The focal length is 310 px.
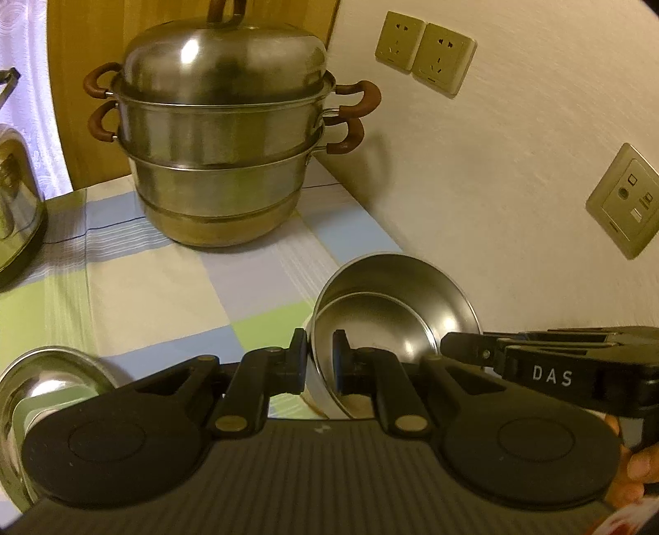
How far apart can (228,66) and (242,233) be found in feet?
0.682

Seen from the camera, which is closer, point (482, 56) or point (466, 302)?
point (466, 302)

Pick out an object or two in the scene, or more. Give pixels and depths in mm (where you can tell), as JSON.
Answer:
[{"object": "larger steel bowl", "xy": [45, 383]}, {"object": "wall", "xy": [515, 165], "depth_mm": 298}, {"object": "tall steel steamer pot", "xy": [223, 140], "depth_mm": 279}, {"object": "checked tablecloth", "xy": [165, 280], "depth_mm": 357}]

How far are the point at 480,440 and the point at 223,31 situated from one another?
350mm

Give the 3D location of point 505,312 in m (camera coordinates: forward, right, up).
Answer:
(0.359, 0.246, -0.068)

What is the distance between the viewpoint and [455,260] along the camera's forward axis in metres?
0.416

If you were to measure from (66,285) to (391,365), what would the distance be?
42.5 cm

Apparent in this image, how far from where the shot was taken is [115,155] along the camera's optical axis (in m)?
0.433

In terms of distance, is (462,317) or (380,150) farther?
(380,150)

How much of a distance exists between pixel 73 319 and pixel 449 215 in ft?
1.705

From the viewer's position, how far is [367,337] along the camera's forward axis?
201mm

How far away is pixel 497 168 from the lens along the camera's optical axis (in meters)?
0.320

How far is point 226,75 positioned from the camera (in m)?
0.242

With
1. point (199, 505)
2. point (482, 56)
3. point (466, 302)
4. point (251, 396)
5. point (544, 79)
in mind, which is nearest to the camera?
point (199, 505)

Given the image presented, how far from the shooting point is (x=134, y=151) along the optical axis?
0.288m

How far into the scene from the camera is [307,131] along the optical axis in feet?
1.103

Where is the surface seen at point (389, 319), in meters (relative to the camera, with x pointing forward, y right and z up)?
(0.206, 0.045, -0.039)

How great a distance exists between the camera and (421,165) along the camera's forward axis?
42.3 cm
